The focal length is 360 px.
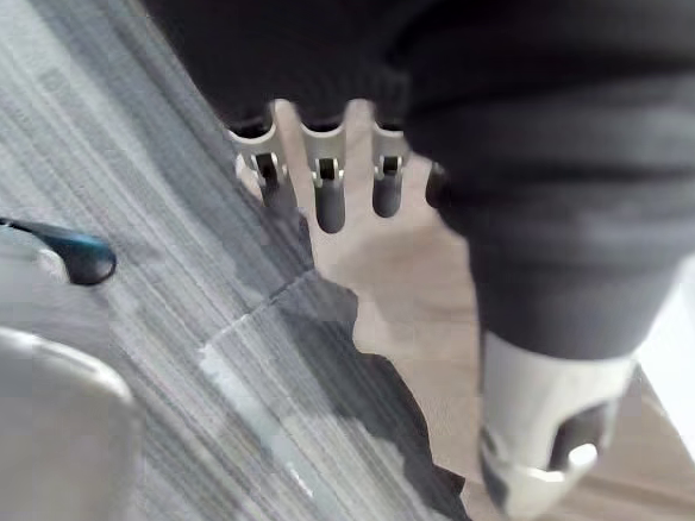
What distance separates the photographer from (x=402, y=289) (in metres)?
0.376

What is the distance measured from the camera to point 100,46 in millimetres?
545

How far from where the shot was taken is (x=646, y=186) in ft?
0.156

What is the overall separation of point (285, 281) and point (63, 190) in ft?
1.093

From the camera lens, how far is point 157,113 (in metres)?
0.567

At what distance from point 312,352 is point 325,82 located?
0.595 metres

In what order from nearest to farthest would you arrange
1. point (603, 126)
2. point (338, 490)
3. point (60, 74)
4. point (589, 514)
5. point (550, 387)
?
point (603, 126) → point (550, 387) → point (589, 514) → point (60, 74) → point (338, 490)

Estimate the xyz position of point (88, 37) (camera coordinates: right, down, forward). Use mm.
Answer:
(-378, -325, 540)

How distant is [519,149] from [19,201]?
625 millimetres

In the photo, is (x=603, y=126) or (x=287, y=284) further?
(x=287, y=284)

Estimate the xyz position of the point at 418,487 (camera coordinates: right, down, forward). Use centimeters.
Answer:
(13.7, 43.8, 68.2)

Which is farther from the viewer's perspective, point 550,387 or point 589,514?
point 589,514

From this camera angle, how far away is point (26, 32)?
0.506 m

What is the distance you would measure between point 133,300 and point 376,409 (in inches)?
17.68

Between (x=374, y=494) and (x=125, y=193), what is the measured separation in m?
0.651

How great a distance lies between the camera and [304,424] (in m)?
0.603

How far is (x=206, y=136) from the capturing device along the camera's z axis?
0.594 meters

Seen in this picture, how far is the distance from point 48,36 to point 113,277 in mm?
352

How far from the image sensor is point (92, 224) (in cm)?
50.9

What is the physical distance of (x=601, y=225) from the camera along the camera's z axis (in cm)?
5.0

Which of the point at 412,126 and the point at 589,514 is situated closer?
the point at 412,126

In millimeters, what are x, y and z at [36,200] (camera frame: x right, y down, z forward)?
(-414, -79, 485)

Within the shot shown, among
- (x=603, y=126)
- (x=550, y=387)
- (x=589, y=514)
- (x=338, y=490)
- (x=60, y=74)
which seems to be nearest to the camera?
(x=603, y=126)
